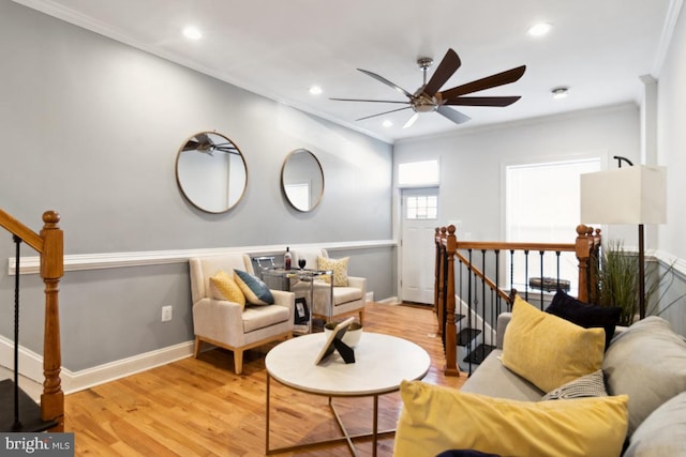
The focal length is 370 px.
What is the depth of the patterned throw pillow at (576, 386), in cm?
141.2
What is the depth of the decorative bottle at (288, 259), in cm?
406.6
